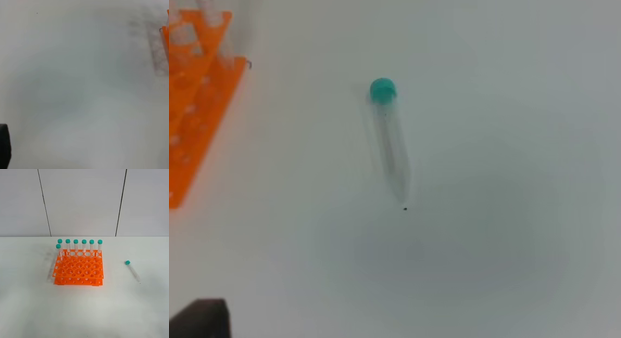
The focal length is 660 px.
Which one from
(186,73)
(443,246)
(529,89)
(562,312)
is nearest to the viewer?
(562,312)

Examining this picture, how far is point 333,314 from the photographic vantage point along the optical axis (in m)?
0.42

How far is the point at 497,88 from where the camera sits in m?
0.55

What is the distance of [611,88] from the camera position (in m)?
0.54

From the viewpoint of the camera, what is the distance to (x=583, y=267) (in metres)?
0.43

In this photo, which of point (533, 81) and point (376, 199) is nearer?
point (376, 199)

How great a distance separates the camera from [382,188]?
48.5 centimetres

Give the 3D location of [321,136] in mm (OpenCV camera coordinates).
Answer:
(-58, -26, 525)

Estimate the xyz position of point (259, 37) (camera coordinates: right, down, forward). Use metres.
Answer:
(-0.124, -0.121, 0.614)

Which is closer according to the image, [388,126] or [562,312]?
[562,312]

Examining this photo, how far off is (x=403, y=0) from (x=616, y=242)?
324mm

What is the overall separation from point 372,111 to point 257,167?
103mm

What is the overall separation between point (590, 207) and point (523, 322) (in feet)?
0.35

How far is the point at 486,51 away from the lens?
0.58m

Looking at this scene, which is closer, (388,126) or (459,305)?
(459,305)

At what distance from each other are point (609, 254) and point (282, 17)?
14.82 inches

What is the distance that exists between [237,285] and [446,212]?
0.490ft

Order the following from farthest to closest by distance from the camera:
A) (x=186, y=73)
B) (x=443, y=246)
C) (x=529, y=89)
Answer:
(x=529, y=89) → (x=186, y=73) → (x=443, y=246)

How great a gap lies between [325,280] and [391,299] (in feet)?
0.15

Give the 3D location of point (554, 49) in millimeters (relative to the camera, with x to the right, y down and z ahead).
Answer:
(140, -106, 581)

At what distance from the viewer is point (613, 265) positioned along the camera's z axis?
1.408 ft

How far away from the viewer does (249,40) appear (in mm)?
611

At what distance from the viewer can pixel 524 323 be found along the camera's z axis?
406 millimetres
